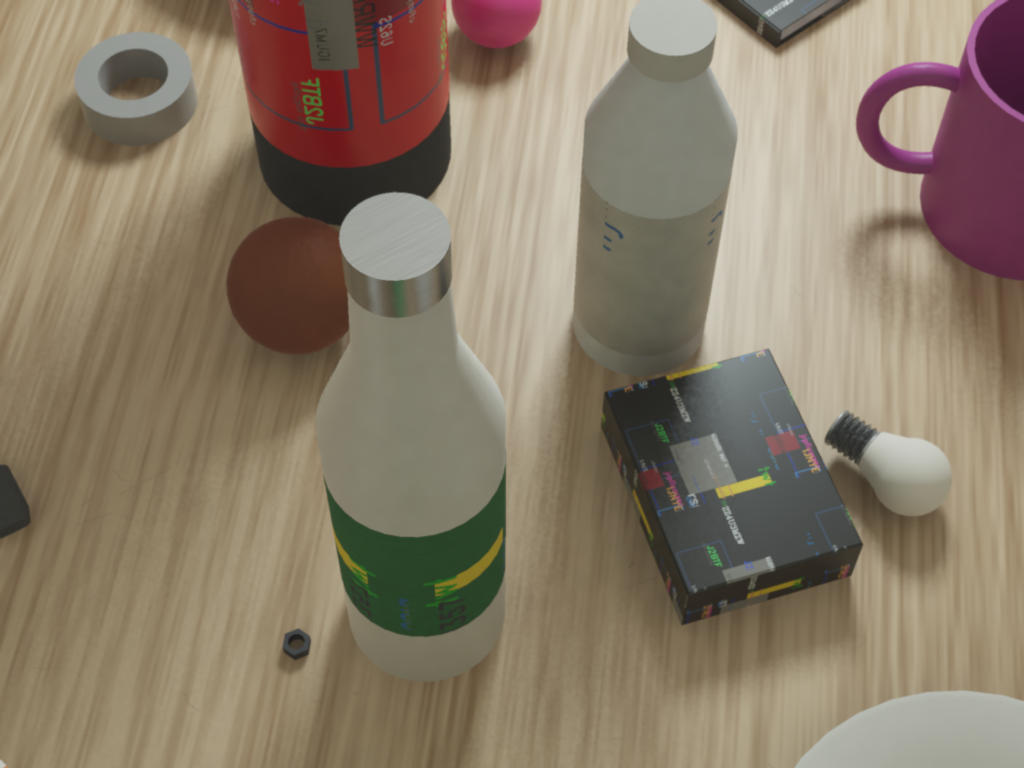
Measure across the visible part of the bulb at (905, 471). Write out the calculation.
True size ~ 5.2 cm
Edge pixels: (845, 411), (939, 505)
Apparent size = sqrt((939 - 845)**2 + (505 - 411)**2) = 133 px
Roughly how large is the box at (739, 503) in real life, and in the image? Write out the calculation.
True size ~ 9.7 cm
Edge pixels: (685, 370), (777, 596)
Apparent size = sqrt((777 - 685)**2 + (596 - 370)**2) = 244 px
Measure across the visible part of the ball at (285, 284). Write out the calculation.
True size ~ 5.5 cm
Edge pixels: (276, 219), (295, 354)
Apparent size = sqrt((295 - 276)**2 + (354 - 219)**2) = 136 px
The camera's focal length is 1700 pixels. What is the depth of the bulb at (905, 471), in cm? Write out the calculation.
Distance from the camera = focal length * true size / apparent size = 1700 * 5.2 / 133 = 66.5 cm
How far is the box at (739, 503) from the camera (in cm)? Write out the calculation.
Distance from the camera = focal length * true size / apparent size = 1700 * 9.7 / 244 = 67.6 cm
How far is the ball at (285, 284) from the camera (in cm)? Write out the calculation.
Distance from the camera = focal length * true size / apparent size = 1700 * 5.5 / 136 = 68.8 cm
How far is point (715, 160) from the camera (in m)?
0.608
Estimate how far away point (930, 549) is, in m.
0.665
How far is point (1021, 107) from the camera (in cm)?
76.2
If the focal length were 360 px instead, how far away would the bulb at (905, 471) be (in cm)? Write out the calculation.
Distance from the camera = focal length * true size / apparent size = 360 * 5.2 / 133 = 14.1 cm
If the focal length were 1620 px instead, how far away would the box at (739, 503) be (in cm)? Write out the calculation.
Distance from the camera = focal length * true size / apparent size = 1620 * 9.7 / 244 = 64.4 cm
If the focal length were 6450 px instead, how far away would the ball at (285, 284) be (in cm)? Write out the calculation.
Distance from the camera = focal length * true size / apparent size = 6450 * 5.5 / 136 = 260.8 cm
